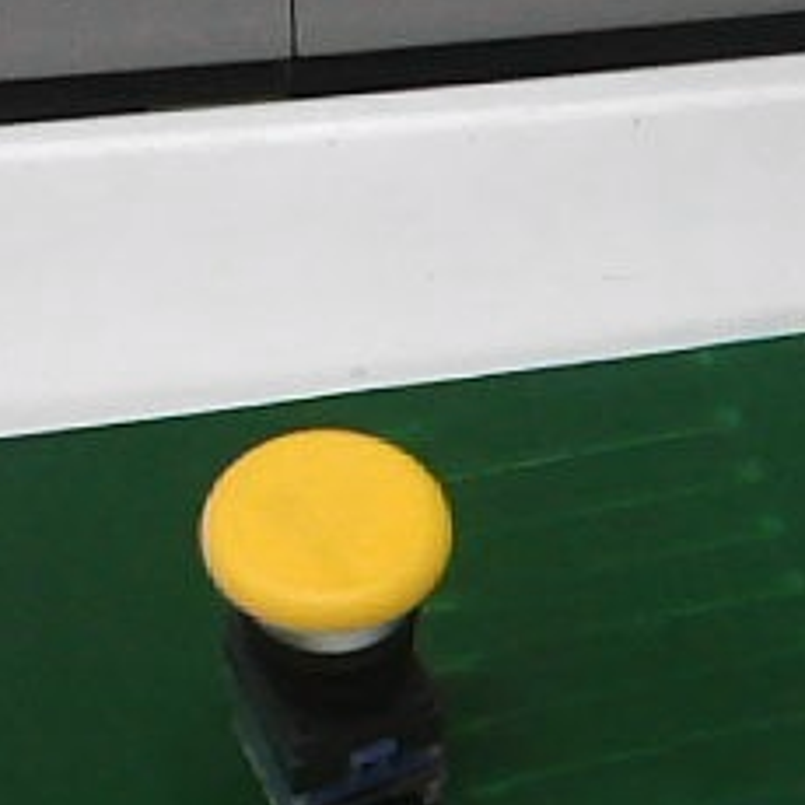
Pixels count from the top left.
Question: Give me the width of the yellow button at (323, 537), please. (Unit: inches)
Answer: Approximately 1.4 inches.

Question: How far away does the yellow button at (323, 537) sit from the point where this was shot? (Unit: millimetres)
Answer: Somewhere near 252 millimetres.

